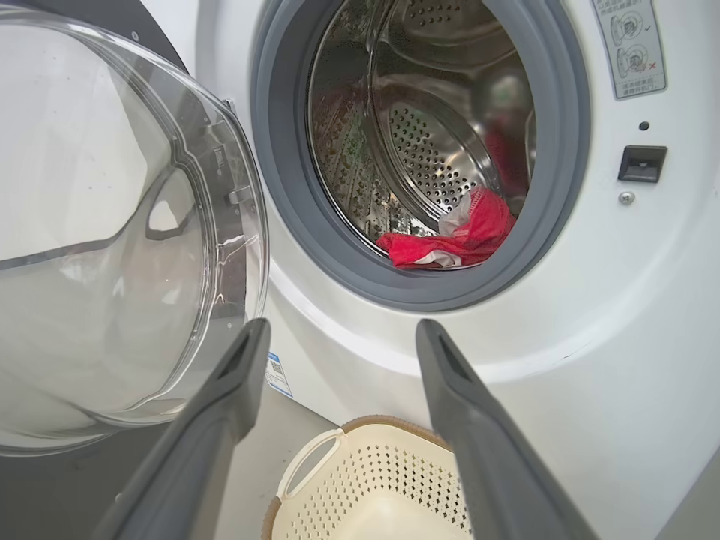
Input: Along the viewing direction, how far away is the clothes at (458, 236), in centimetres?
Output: 46 centimetres.
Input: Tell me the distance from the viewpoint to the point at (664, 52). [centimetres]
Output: 22 centimetres.
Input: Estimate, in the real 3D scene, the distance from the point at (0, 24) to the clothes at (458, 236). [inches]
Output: 17 inches.
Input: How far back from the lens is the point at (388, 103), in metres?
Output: 0.74 metres.
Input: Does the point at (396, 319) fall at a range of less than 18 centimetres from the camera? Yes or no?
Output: No.
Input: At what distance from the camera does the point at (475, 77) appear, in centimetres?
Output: 62 centimetres.
